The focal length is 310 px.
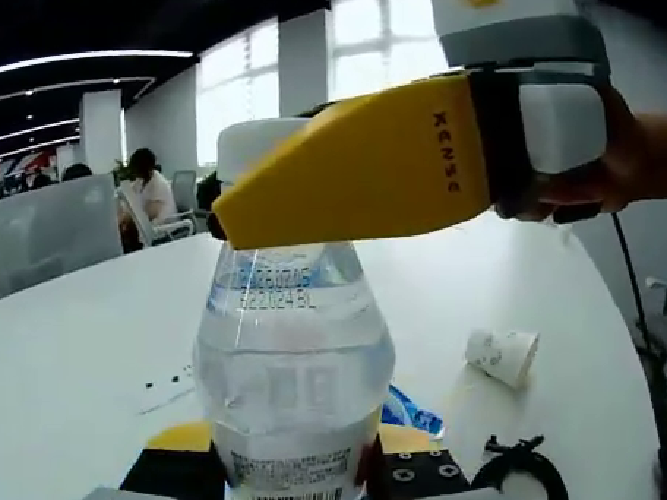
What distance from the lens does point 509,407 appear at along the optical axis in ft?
0.889

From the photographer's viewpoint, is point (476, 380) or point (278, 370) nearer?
point (278, 370)

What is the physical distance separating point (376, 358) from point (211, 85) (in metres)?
4.869

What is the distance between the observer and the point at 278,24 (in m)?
2.842

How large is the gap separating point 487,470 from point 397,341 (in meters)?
0.217

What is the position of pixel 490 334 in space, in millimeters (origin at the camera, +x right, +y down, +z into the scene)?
(192, 97, 333)

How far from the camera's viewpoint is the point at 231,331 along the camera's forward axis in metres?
0.068

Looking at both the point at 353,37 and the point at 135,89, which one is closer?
the point at 353,37

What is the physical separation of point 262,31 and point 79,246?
3.631 meters

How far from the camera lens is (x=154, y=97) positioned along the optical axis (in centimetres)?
459.6

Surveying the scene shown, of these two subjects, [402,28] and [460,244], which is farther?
[402,28]

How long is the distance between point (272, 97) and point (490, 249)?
3322 mm

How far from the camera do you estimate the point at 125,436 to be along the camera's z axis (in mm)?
222

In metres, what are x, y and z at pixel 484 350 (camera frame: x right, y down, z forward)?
(0.185, 0.116, 0.330)

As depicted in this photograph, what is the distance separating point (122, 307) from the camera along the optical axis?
477 millimetres

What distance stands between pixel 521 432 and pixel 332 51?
3.274 metres

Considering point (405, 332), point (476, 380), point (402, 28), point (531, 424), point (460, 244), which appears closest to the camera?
point (531, 424)

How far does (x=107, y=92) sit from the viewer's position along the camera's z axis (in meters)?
3.912

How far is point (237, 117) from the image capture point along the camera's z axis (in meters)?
3.723

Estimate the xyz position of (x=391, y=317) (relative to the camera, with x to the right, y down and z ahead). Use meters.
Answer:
(0.087, 0.101, 0.455)

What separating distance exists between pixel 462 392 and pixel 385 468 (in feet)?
0.917

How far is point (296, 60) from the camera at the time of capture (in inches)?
114.04

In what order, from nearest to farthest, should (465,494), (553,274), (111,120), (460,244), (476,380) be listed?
(465,494) → (476,380) → (553,274) → (460,244) → (111,120)
